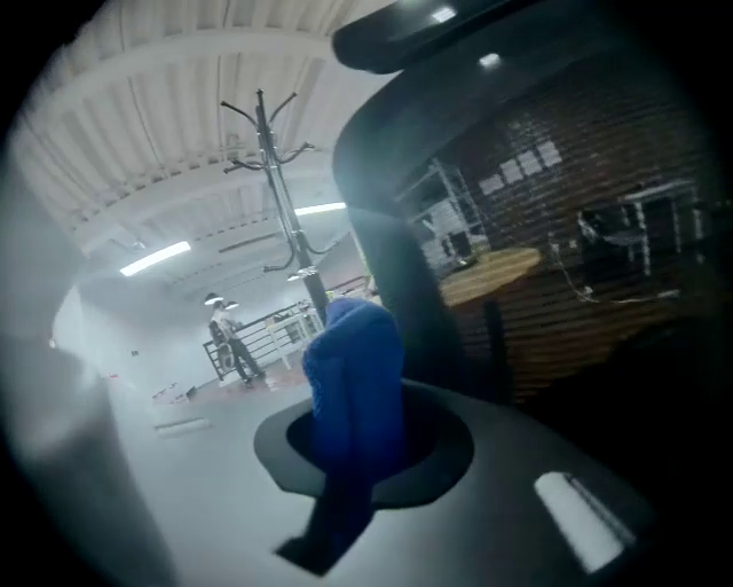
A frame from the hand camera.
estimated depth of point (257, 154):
67.8 in
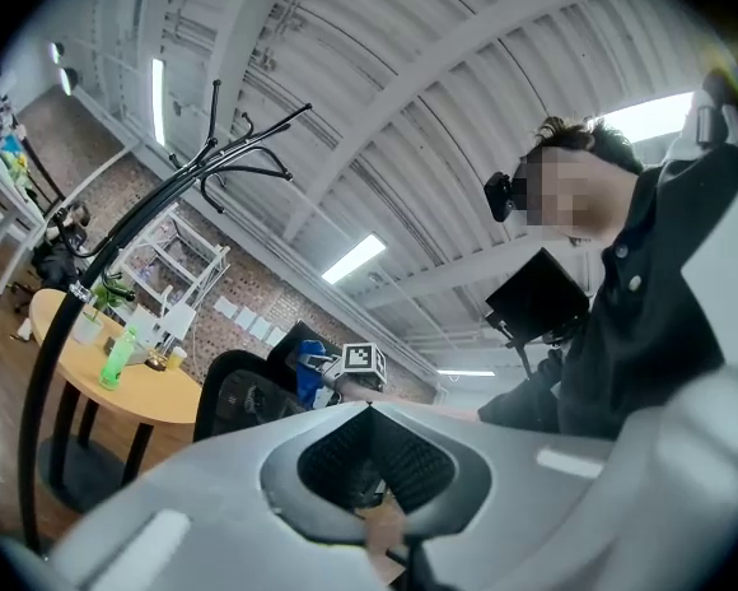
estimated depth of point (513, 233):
65.3 in
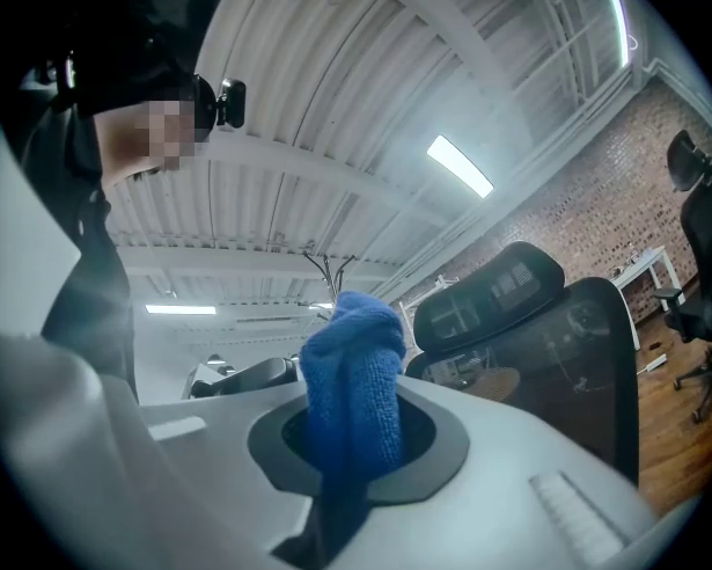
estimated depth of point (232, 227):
77.1 in
